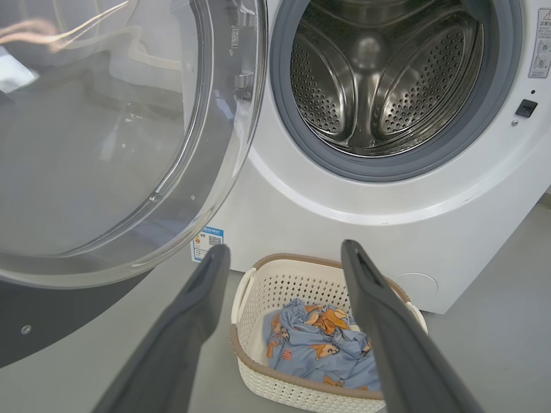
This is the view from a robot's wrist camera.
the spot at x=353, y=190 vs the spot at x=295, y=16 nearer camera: spot at x=295, y=16
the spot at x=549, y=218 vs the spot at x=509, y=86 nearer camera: spot at x=509, y=86
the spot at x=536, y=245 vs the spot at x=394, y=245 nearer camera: spot at x=394, y=245
